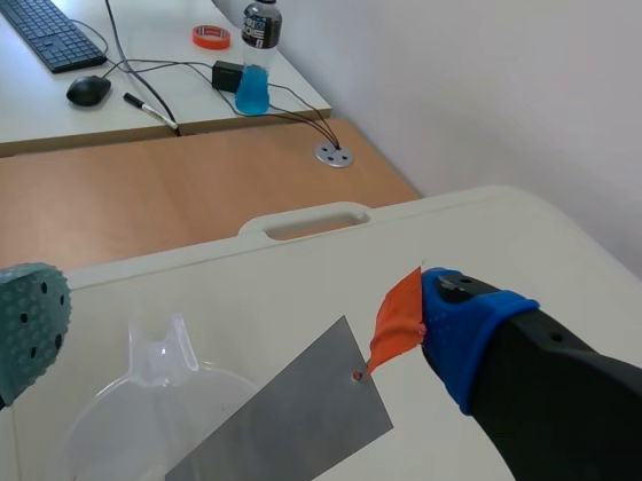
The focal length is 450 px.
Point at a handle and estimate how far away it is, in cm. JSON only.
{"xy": [276, 226], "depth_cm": 39.2}
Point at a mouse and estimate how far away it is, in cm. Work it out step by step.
Location: (87, 91)
Opposite edges: (68, 91), (108, 91)
Apparent size = 108 - 68 = 40 px
True size ~ 6.9 cm
Distance from the camera = focal length * true size / apparent size = 450 * 6.9 / 40 = 77.6 cm
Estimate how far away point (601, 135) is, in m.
0.532
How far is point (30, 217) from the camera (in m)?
0.637
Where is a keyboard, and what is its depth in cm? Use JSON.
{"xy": [60, 45], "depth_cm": 90.8}
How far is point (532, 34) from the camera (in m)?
0.572
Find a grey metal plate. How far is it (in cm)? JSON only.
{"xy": [314, 415], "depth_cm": 16.4}
